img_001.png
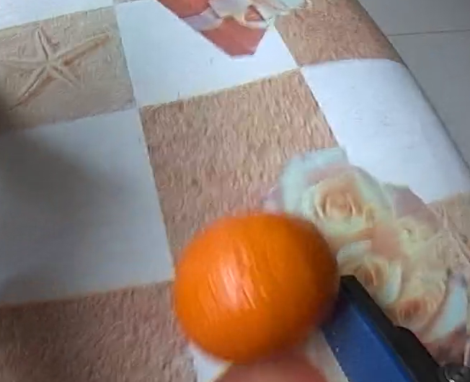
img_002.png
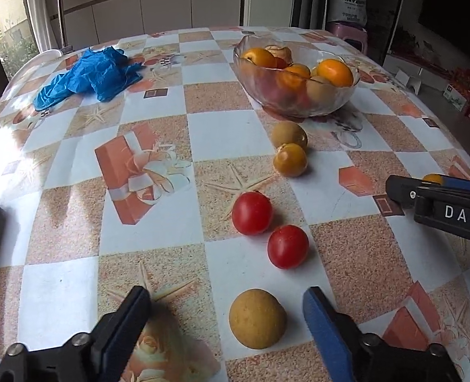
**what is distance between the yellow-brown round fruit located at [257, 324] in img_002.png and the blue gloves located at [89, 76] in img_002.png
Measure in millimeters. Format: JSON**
{"estimate_mm": 291}

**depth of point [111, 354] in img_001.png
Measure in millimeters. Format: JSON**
{"estimate_mm": 112}

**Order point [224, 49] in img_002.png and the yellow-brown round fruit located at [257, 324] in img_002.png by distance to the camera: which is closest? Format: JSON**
{"estimate": "yellow-brown round fruit located at [257, 324] in img_002.png"}

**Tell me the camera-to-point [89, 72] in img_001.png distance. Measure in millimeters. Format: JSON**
{"estimate_mm": 165}

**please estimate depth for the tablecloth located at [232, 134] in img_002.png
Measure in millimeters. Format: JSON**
{"estimate_mm": 202}

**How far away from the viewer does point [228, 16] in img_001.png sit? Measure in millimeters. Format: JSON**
{"estimate_mm": 185}

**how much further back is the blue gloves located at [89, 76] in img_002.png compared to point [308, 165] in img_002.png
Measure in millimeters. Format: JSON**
{"estimate_mm": 45}

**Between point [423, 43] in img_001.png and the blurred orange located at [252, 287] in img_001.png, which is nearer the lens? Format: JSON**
{"estimate": "blurred orange located at [252, 287] in img_001.png"}

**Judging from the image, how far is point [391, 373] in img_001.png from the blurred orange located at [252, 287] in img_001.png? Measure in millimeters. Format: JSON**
{"estimate_mm": 37}

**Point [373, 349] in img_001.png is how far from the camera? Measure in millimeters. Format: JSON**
{"estimate_mm": 90}

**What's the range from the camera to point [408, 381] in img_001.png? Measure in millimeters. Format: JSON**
{"estimate_mm": 76}

